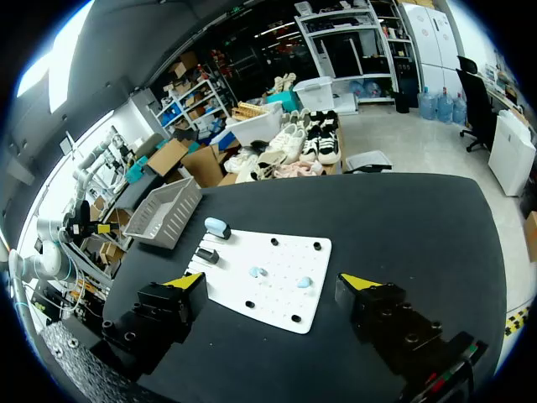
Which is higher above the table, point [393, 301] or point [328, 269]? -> Point [393, 301] is higher.
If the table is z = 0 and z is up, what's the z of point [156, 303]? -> Its height is 22.1 cm.
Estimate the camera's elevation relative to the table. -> It's 26.7 cm up.
